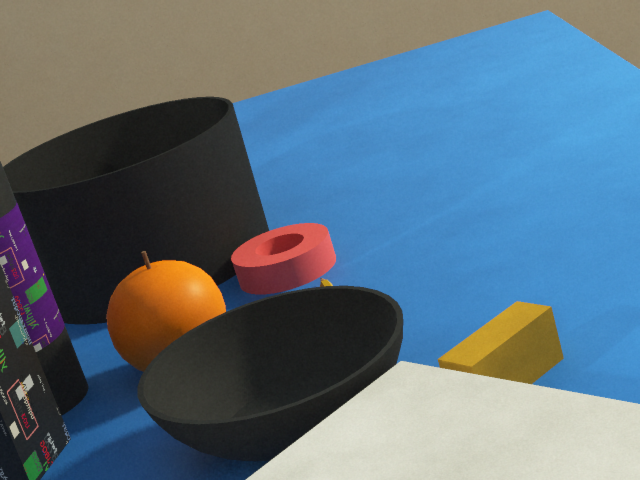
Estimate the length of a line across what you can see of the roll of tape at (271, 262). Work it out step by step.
Actual size: about 6.2 cm
Edge pixels: (236, 274), (331, 243)
Apparent size = sqrt((331 - 236)^2 + (274 - 243)^2) = 100 px
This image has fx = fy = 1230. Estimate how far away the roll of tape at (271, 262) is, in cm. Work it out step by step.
Distance from the camera = focal length * actual size / apparent size = 1230 * 6.2 / 100 = 76.3 cm
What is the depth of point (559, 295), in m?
0.637
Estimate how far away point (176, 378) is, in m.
0.604
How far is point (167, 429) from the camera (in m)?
0.544
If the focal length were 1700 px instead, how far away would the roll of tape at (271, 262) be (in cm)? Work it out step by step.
Distance from the camera = focal length * actual size / apparent size = 1700 * 6.2 / 100 = 105.4 cm
